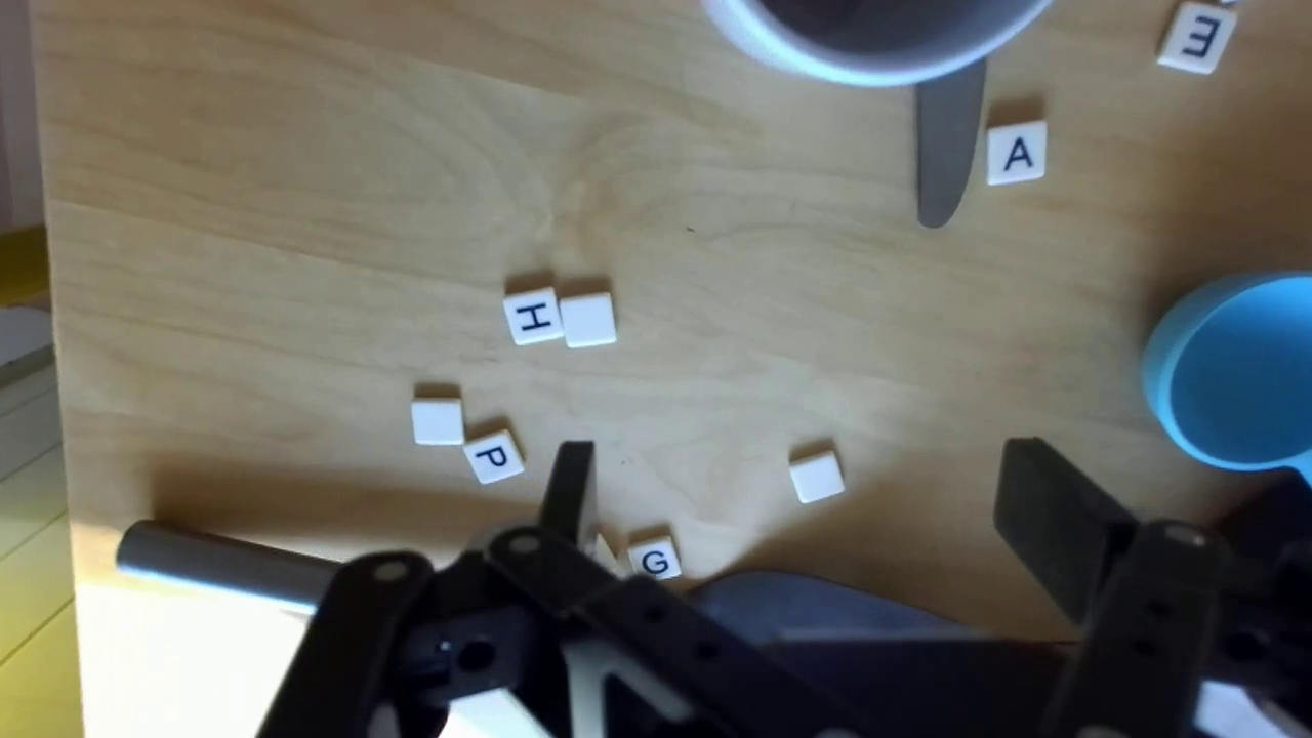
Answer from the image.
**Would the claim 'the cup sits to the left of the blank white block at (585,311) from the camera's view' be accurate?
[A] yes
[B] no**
B

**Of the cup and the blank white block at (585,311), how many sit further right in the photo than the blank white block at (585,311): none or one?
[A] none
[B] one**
B

